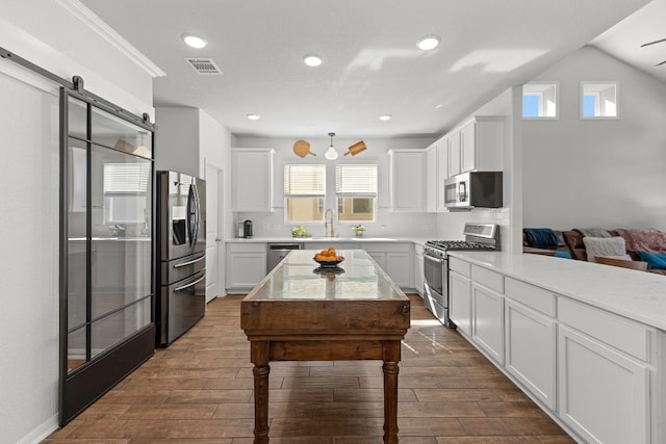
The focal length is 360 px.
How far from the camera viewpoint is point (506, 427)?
2.15 metres

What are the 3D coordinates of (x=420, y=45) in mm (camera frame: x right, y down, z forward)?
(708, -1425, 2896)

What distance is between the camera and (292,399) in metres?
2.49

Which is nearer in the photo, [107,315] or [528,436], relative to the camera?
[528,436]

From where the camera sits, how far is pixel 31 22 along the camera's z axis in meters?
2.03

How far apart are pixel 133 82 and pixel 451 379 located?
142 inches

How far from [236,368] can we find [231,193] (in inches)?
140

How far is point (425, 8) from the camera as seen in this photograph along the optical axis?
239 centimetres

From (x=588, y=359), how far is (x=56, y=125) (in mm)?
3229

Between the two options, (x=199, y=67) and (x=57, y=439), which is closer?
(x=57, y=439)

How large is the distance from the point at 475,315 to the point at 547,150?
4.46 meters

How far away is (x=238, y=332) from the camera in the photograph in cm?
400

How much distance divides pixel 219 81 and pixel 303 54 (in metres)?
1.13

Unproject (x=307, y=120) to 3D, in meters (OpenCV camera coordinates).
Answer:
(-0.37, -1.49, 5.26)

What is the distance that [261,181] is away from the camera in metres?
6.05

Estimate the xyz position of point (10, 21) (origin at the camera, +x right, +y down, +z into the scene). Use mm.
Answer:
(-1687, -1052, 1883)

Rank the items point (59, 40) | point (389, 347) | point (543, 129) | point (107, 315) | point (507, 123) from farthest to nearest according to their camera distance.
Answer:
point (543, 129) > point (507, 123) > point (107, 315) > point (59, 40) > point (389, 347)

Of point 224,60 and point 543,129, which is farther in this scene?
point 543,129

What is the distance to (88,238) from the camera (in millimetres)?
2430

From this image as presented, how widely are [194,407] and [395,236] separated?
469 centimetres

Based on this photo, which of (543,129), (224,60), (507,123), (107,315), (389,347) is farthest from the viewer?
(543,129)

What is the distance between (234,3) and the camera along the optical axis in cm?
234

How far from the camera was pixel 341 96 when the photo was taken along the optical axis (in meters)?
4.18
